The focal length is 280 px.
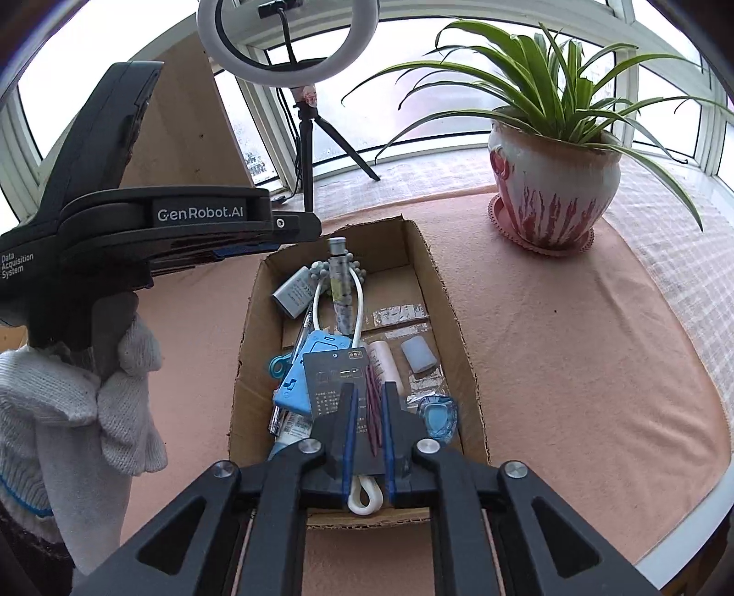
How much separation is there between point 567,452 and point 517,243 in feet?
0.807

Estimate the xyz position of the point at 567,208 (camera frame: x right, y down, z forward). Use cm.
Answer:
(19.7, -10.8, 21.4)

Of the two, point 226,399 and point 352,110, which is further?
point 352,110

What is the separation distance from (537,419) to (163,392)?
42.9 centimetres

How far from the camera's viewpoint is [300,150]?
15.70 inches

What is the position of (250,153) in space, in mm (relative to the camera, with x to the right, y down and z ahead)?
(-252, -352, 493)

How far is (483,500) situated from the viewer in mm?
62

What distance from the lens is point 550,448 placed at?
175 mm

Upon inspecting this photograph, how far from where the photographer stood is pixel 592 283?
248mm

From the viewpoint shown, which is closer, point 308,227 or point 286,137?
point 308,227

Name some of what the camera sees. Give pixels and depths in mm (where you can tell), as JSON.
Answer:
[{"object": "pink tube", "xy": [385, 362], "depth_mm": 231}, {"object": "open cardboard box", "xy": [440, 284], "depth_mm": 217}, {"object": "black card", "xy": [336, 384]}, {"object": "potted spider plant", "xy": [550, 184], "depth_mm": 202}, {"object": "dark red hair tie", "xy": [374, 413]}, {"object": "blue ring", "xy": [442, 413]}]

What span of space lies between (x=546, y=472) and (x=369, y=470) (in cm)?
14.0

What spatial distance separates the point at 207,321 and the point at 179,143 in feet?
1.058

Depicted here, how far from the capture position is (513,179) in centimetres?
23.4

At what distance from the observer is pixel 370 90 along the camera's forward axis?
0.427 m

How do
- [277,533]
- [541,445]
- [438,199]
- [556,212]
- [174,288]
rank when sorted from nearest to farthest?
[277,533] < [541,445] < [556,212] < [438,199] < [174,288]

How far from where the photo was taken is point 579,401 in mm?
188

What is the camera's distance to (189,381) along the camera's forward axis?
0.299 metres
